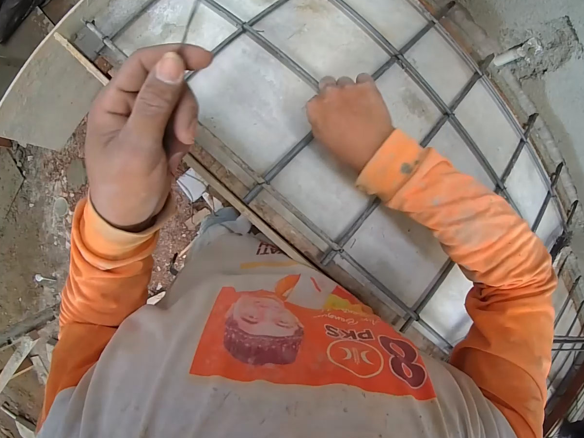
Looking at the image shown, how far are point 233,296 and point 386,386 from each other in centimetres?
13.5

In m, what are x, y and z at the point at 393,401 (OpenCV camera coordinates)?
(0.064, 0.119, 0.159)

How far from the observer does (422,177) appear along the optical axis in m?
0.239

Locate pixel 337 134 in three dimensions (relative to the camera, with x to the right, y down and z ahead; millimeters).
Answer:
(41, -79, 267)

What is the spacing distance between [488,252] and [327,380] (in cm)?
18.2

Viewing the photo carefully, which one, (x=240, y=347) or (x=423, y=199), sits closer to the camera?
(x=240, y=347)

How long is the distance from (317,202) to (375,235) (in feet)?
0.303

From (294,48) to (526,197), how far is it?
494mm

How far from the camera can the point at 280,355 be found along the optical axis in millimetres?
177

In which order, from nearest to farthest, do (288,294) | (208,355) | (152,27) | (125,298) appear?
1. (208,355)
2. (125,298)
3. (288,294)
4. (152,27)

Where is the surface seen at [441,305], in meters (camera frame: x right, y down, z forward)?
(0.241, 0.141, 0.425)

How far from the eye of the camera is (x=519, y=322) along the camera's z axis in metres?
0.194

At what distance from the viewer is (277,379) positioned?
0.159 metres

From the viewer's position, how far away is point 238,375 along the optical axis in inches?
6.16

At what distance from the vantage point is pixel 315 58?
0.364 metres

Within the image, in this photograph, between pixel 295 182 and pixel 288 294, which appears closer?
pixel 288 294

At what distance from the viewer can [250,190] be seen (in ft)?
1.172

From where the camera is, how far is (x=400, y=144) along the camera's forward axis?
0.246m

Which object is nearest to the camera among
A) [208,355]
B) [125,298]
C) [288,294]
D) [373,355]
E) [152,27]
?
[208,355]

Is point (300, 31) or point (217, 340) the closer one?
point (217, 340)

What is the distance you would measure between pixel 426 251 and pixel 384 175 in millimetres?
214

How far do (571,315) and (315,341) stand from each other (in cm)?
108.5

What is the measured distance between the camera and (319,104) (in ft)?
0.900
